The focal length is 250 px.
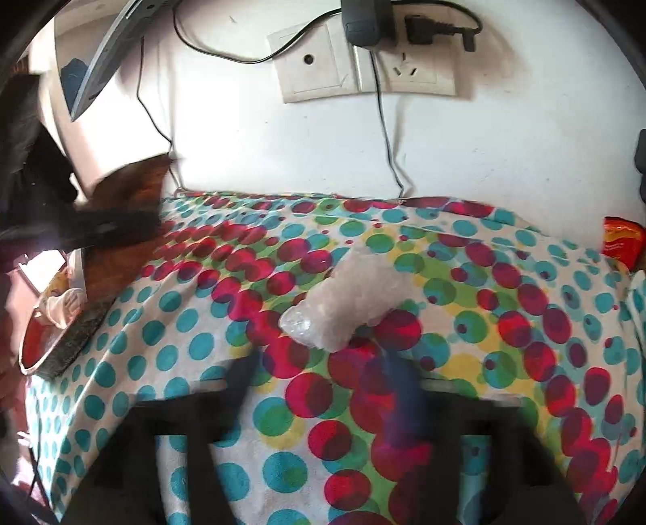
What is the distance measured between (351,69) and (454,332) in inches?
8.73

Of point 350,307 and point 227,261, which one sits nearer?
point 350,307

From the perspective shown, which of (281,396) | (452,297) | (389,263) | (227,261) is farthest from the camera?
(227,261)

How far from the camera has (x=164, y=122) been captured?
0.300m

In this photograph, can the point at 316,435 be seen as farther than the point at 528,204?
No

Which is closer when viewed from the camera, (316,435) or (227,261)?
(316,435)

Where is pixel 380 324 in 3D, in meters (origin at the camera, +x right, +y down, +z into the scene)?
(0.037, 0.032, 0.153)

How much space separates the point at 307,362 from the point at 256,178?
26.4 cm

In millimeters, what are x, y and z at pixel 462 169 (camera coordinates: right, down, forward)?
(131, -98, 190)

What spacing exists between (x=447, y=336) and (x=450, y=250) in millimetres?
80

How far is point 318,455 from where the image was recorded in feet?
0.340

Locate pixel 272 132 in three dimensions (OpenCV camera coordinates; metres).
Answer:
(-0.058, -0.164, 0.250)

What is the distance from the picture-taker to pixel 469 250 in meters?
0.181

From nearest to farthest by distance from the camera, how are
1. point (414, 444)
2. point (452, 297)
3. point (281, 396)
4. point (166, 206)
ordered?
point (414, 444) → point (281, 396) → point (452, 297) → point (166, 206)

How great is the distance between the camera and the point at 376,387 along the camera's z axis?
126 millimetres

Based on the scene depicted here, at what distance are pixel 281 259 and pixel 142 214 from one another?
0.412 feet

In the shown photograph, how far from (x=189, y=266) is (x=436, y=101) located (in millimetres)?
282

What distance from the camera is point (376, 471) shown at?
0.303 feet

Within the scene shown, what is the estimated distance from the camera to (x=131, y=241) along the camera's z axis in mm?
114

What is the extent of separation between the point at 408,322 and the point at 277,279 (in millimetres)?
108

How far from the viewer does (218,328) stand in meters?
0.176

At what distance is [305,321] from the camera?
13.2cm

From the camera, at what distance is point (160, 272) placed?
247 millimetres
